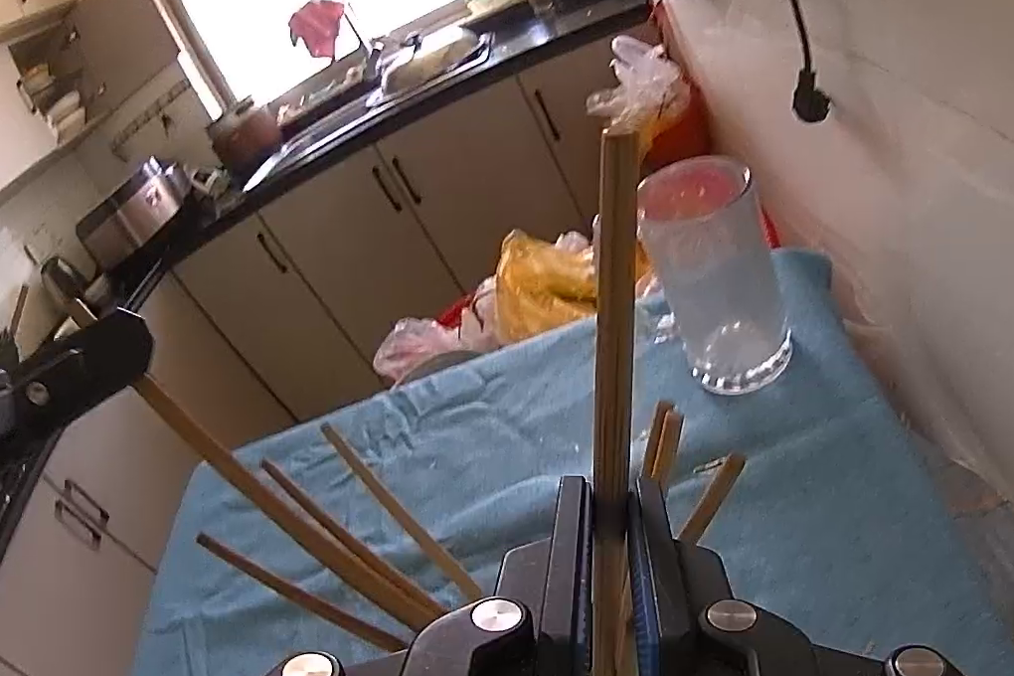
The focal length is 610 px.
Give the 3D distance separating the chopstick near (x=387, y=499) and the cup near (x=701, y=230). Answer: 9.1in.
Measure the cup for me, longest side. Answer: 6.7in.
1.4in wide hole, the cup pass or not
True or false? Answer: False.
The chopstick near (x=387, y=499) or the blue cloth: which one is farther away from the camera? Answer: The blue cloth.
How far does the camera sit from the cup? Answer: 13.9in.
